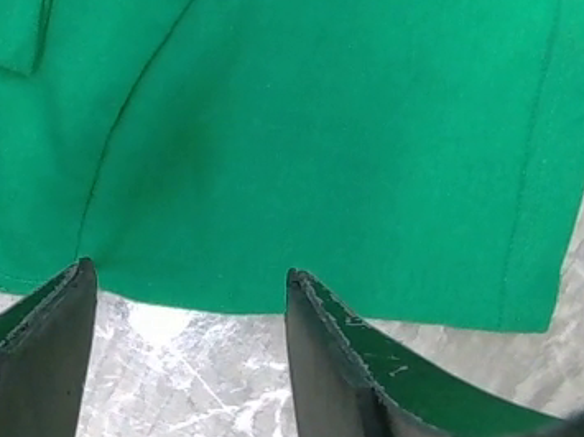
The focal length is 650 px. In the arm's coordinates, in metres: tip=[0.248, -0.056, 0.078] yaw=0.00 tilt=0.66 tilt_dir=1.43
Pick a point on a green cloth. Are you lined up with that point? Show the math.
Green cloth: at (208, 50)
Spot straight below the gripper: (176, 213)
Gap right in the image ~ 0.010 m
Gap up in the image ~ 0.053 m
Image right, in the arm's axes = (cos(yaw), sin(yaw)) = (cos(0.00), sin(0.00)) = (1.000, 0.000)
Image up, in the arm's axes = (-sin(yaw), cos(yaw)) = (0.000, 1.000)
Move = gap right * image right + gap up * image up = 0.010 * (1.000, 0.000) + 0.053 * (0.000, 1.000) = (0.010, 0.053) m
Goal = tip + move = (0.248, -0.056) + (0.010, 0.053) = (0.258, -0.003) m
Distance to move = sqrt(0.010**2 + 0.053**2) = 0.054 m
Lined up (within 0.02 m)? 0.054 >= 0.02, so no
